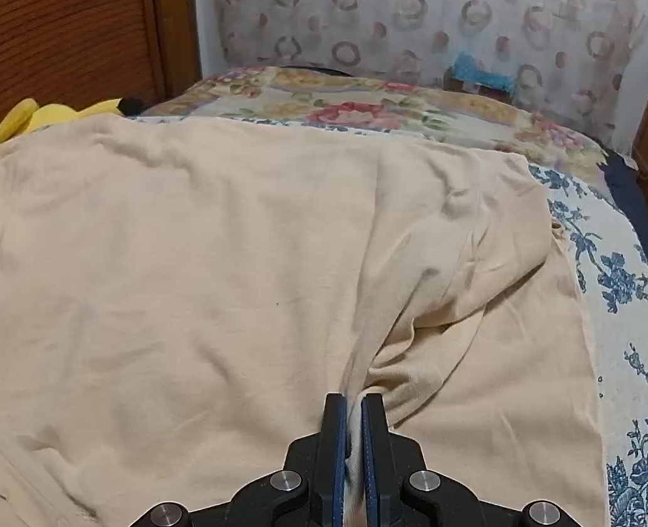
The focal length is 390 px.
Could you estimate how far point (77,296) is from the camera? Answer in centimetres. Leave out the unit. 16.1
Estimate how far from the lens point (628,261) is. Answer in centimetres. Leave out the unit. 18.1
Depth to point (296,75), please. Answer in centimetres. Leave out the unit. 125.6
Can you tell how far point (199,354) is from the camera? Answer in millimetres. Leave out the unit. 134
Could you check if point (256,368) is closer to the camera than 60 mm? no
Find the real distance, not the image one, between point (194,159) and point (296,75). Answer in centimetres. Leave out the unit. 118.2
